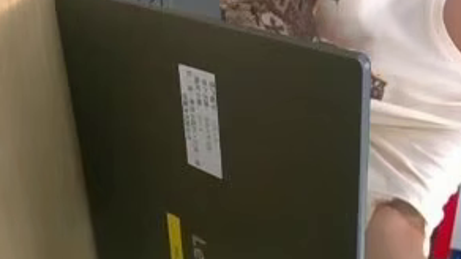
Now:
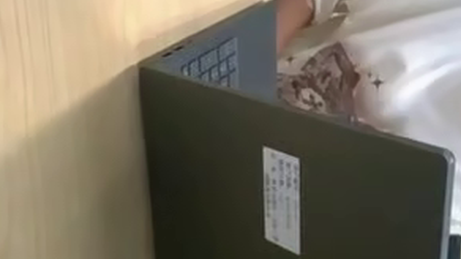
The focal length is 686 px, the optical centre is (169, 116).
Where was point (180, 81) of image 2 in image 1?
[100, 0]
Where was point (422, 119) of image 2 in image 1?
[387, 36]
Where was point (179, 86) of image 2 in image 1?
[98, 6]
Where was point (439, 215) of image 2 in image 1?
[357, 123]
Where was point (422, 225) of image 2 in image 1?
[339, 135]
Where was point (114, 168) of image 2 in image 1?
[31, 96]
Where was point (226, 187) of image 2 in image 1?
[147, 110]
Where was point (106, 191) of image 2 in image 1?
[23, 121]
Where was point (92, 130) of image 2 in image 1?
[1, 55]
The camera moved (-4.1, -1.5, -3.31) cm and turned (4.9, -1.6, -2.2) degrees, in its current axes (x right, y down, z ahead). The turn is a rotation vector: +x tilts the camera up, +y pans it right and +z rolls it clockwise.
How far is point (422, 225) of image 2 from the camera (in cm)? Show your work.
Same point in image 1: (339, 135)
Lens distortion: small
With the camera's turn undone = (339, 135) rotated by (-4.9, 1.6, 2.2) degrees = (359, 201)
Disparity in x = 359 - 422 = -63 px
Pixels from centre = 359 - 169 = 190 px
Depth = (focal length * move right - pixels from centre * move ahead) / disparity = (686 * (-4.1) - 190 * (-3.31)) / (-63) = (-2812.6 - (-628.9)) / (-63) = -2183.7 / (-63) = 34.7 cm
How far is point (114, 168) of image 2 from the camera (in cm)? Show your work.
Same point in image 1: (31, 96)
Lens distortion: small
With the camera's turn undone = (31, 96) rotated by (-4.9, 1.6, 2.2) degrees = (50, 150)
Disparity in x = 50 - 114 = -64 px
Pixels from centre = 50 - 169 = -119 px
Depth = (focal length * move right - pixels from centre * move ahead) / disparity = (686 * (-4.1) - (-119) * (-3.31)) / (-64) = (-2812.6 - 393.89) / (-64) = -3206.49 / (-64) = 50.1 cm
